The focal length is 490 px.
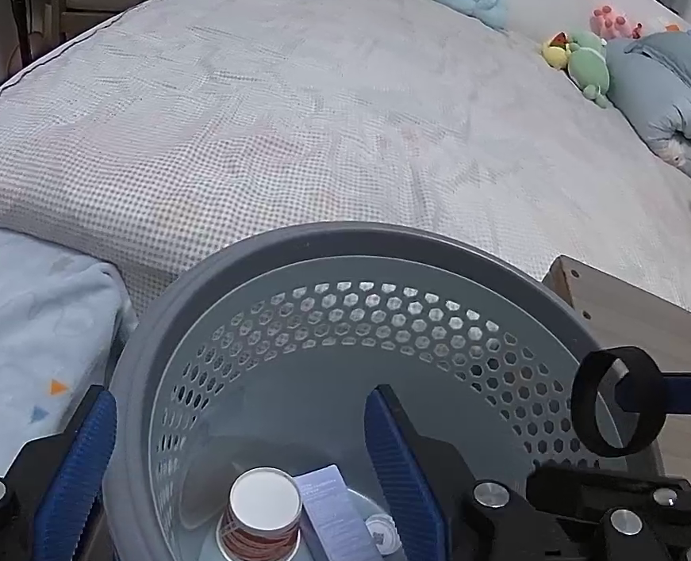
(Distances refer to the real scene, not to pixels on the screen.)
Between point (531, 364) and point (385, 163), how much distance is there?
0.345 m

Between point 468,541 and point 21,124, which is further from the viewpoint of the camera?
point 21,124

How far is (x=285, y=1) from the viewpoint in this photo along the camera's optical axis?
3.299ft

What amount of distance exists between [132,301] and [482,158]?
0.501m

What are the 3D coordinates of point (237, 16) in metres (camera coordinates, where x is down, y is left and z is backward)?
(-0.528, 0.191, -0.852)

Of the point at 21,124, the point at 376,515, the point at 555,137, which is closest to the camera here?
the point at 376,515

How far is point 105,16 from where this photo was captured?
3.544ft

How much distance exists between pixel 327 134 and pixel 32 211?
354 millimetres

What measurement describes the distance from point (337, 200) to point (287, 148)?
0.099 metres

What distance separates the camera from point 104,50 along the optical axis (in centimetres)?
62.9

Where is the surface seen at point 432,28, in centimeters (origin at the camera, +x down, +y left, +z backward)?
(-65.9, -26.0, -116.1)

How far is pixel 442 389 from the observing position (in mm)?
336

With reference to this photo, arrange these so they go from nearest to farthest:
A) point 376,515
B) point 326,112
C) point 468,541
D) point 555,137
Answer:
point 468,541 → point 376,515 → point 326,112 → point 555,137

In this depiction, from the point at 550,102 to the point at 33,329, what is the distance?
43.05 inches

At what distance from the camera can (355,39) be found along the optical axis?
2.959 ft

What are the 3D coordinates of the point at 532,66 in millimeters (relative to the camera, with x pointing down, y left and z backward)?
(-591, -556, -1219)

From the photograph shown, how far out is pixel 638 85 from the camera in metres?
1.147

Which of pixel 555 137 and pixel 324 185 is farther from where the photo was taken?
pixel 555 137

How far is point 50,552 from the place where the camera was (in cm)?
6.2

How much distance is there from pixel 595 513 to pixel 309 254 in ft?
0.655

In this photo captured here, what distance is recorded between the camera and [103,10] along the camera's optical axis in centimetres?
106.8

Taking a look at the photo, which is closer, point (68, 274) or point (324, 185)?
point (68, 274)

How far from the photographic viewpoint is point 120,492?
135 mm
